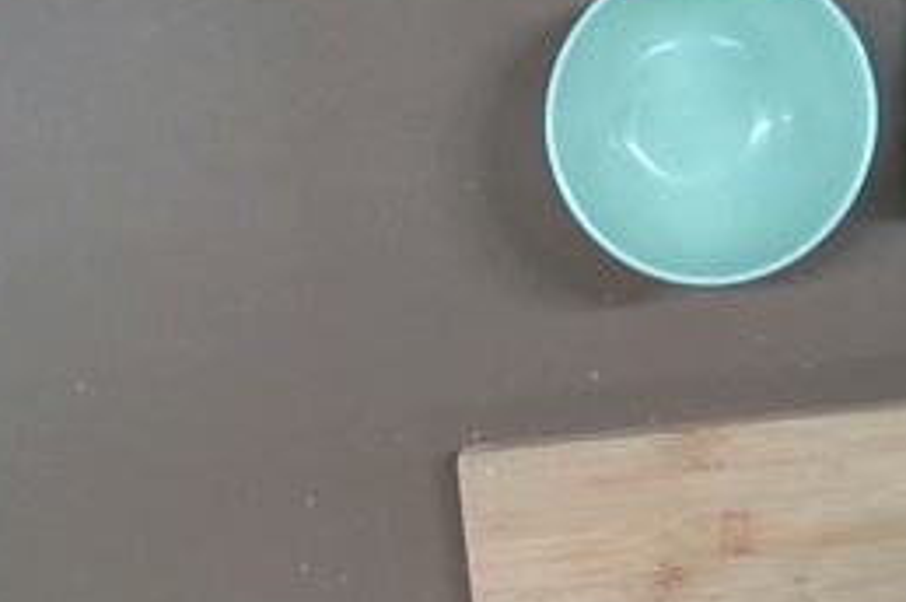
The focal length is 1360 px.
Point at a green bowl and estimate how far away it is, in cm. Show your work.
Location: (711, 110)
Opposite edges: (547, 119), (876, 119)
Size in pixels = 876 - 547 = 329 px
True size ≈ 12.0 cm
Depth = focal length * true size / size in pixels = 1360 * 12.0 / 329 = 49.6 cm
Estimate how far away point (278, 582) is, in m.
0.58
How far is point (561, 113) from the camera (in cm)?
50.7
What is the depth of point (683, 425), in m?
0.56
